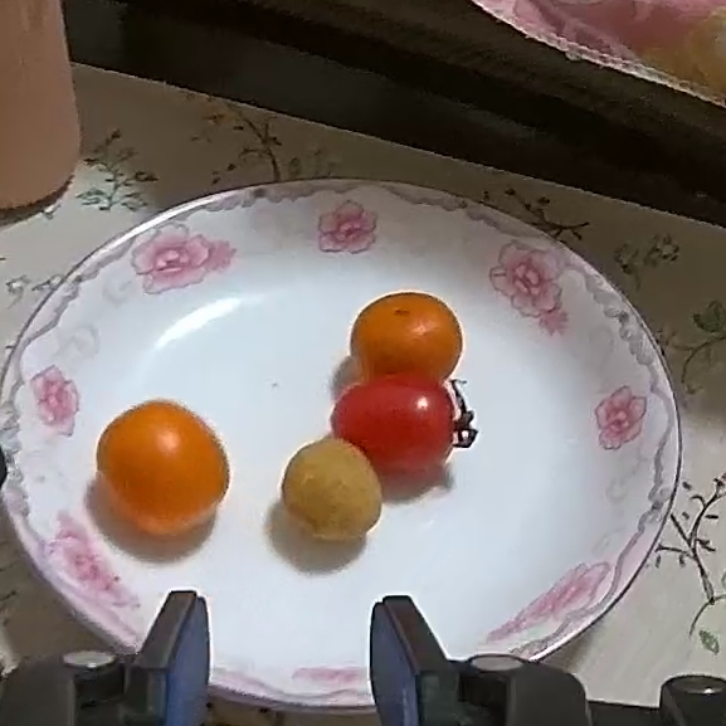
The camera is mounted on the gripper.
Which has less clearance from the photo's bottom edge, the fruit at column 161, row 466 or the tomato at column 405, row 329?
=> the fruit
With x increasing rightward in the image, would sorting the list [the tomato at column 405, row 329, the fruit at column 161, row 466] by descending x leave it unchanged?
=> yes
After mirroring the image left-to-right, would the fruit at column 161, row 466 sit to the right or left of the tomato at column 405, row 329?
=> right
